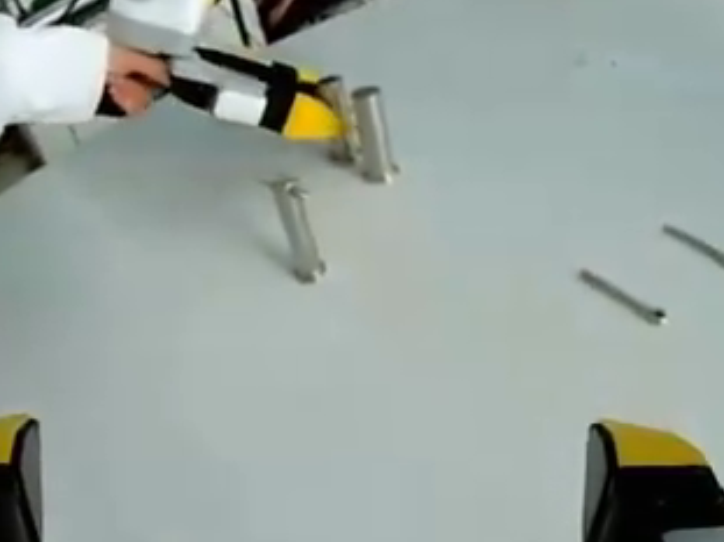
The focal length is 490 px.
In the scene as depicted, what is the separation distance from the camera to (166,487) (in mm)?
188

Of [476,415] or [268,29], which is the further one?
[268,29]

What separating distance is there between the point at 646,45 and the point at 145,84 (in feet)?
1.706

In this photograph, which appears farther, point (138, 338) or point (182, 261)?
point (182, 261)

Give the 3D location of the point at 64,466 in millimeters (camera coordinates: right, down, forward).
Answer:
(-139, 101, 197)

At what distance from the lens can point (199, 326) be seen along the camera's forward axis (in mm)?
260

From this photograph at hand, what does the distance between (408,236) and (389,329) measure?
71mm

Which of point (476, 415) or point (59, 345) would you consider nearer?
point (476, 415)

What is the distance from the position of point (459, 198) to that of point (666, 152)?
165 millimetres

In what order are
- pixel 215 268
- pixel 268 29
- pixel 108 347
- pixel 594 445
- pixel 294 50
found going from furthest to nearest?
pixel 268 29, pixel 294 50, pixel 215 268, pixel 108 347, pixel 594 445

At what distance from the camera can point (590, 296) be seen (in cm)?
22.9

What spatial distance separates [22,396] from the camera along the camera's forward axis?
0.764 feet

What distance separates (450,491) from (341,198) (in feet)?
0.698

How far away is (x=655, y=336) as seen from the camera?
20.3cm

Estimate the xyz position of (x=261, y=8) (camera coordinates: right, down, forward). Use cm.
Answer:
(-44.8, -124.3, 207.6)

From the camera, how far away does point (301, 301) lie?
0.265m

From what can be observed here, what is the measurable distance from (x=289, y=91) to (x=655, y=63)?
0.383m

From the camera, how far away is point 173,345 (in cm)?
25.2

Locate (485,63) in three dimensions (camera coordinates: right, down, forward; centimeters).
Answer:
(13.4, -21.0, 47.3)

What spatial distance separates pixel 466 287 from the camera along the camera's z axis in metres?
0.251

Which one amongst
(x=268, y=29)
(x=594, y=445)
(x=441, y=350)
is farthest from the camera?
(x=268, y=29)

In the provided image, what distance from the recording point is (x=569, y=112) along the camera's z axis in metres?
0.368

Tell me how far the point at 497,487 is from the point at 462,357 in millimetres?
65
